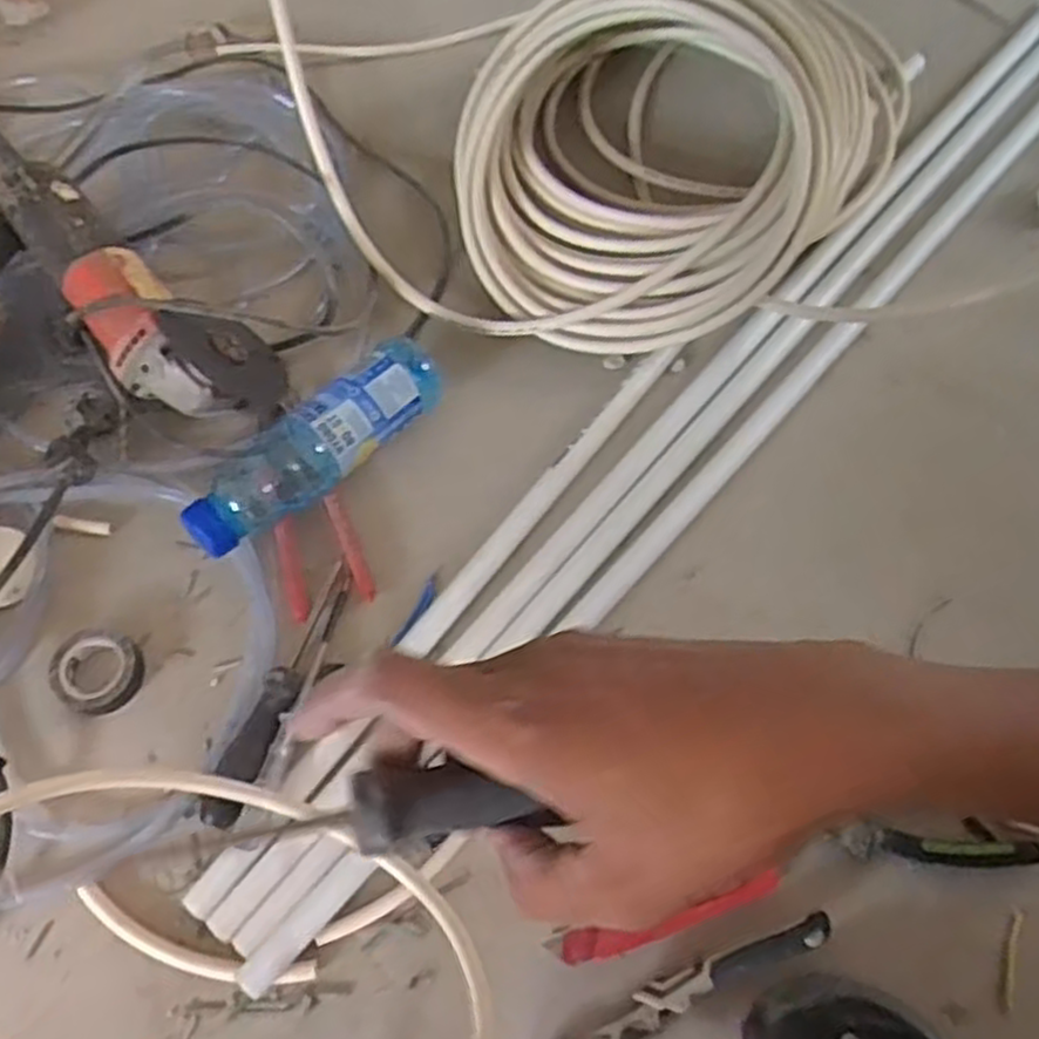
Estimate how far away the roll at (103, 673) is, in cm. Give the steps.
Endpoints: (49, 673), (145, 673)
Actual span ≈ 6.7 cm
Apparent span = 145 - 49 = 96 px
Focal length ≈ 870 px
Depth = focal length × actual span / apparent span = 870 × 6.7 / 96 = 60.7 cm
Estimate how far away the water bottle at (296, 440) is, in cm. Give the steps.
Endpoints: (193, 541), (431, 359)
Actual span ≈ 22.0 cm
Apparent span = √((431 - 193)² + (541 - 359)²) = 300 px
Depth = focal length × actual span / apparent span = 870 × 22.0 / 300 = 63.8 cm
